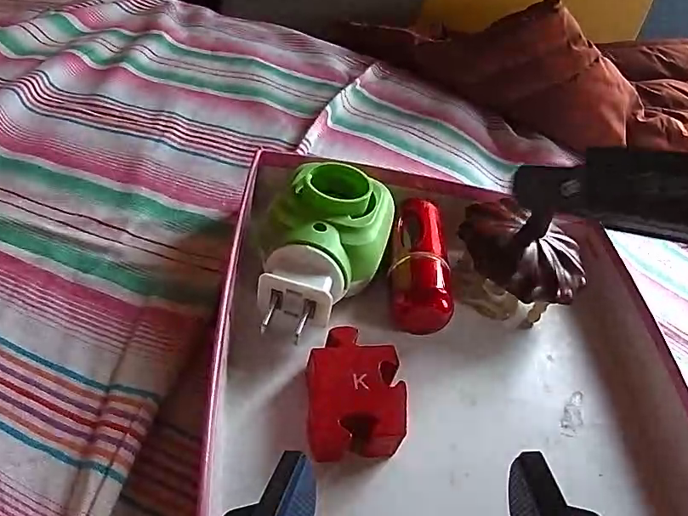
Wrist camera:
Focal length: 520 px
To nest the red capsule at 419,275 onto the dark brown ribbed ornament, which horizontal direction must the red capsule at 419,275 move as the camera sees it: left or right?
Answer: right
If the arm is centered on the red capsule at 419,275 and needs to be centered on the dark brown ribbed ornament, does it move right or left in the camera view?
Answer: right
